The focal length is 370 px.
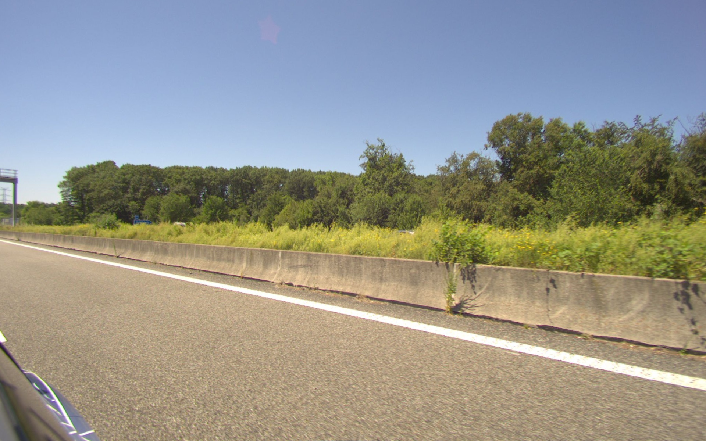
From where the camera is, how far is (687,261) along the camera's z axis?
4.39 m

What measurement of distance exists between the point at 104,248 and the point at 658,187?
46.1 m

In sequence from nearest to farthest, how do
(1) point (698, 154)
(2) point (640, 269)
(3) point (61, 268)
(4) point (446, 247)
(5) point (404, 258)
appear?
(2) point (640, 269), (4) point (446, 247), (5) point (404, 258), (3) point (61, 268), (1) point (698, 154)

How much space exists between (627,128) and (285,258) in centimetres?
5006

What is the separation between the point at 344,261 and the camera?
7537 millimetres

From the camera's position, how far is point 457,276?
579 centimetres

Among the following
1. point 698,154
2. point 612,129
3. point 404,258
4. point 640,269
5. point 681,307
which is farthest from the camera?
point 612,129

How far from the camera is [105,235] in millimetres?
18763

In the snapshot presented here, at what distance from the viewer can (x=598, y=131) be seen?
49.3m

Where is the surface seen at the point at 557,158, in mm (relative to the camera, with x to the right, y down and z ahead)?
(24240, -6748, 42263)

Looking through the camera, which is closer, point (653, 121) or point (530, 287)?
point (530, 287)

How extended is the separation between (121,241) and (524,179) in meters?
44.2

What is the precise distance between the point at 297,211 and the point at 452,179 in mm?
28703

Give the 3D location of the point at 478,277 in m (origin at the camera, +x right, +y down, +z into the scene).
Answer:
(2.04, 0.87, 5.70)

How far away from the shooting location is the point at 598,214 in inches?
1236

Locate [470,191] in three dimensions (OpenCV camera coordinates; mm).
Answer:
(16911, -3728, 50371)

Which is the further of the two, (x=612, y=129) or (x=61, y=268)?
(x=612, y=129)

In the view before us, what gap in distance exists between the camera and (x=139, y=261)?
14142 mm

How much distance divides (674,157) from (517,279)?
46.4m

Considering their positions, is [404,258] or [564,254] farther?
[404,258]

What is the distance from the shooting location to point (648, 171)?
3696 centimetres

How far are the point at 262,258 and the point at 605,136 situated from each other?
53739 mm

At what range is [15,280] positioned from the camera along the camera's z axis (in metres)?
10.0
